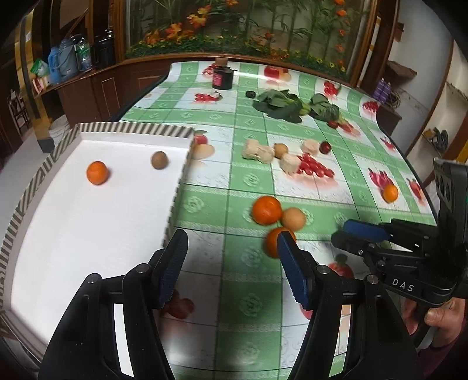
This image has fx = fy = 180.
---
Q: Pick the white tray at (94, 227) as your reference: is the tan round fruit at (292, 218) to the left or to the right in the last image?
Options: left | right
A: right
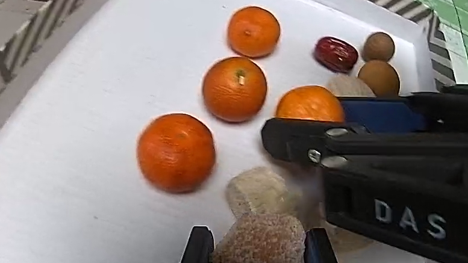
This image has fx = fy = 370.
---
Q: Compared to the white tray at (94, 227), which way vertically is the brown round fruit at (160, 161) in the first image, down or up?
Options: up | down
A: up
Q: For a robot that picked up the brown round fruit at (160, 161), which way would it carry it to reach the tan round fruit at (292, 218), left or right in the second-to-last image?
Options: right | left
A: right
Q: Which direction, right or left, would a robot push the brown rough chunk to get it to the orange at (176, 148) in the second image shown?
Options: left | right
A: left
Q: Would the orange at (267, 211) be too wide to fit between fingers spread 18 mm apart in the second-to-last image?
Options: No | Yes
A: Yes
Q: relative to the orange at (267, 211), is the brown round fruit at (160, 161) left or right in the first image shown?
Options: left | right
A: left
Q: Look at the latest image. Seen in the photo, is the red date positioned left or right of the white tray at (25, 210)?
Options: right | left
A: right
